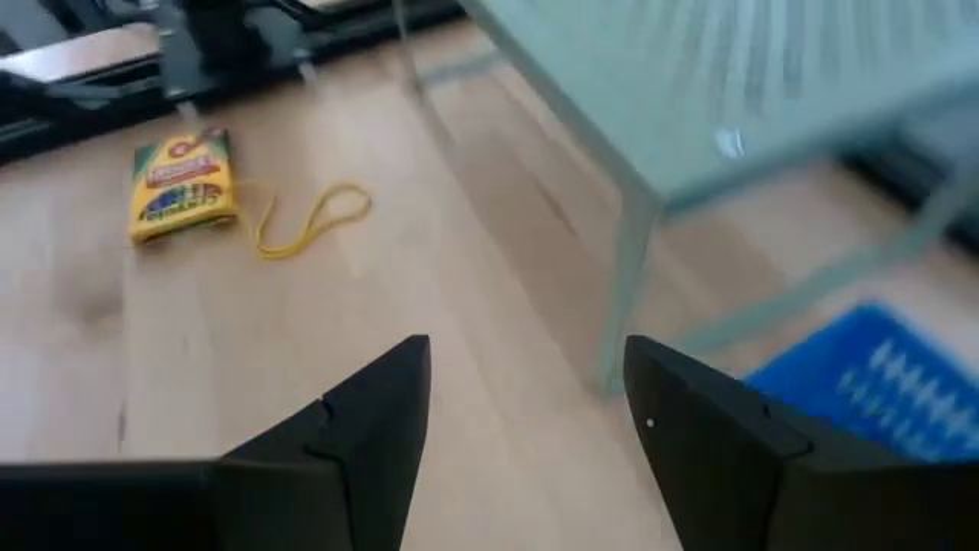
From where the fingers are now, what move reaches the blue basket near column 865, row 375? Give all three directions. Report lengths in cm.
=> 16.8 centimeters right / 7.1 centimeters down / 10.6 centimeters forward.
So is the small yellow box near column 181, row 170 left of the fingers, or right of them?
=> Left.
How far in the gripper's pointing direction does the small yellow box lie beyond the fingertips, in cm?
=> 28.3 centimeters.
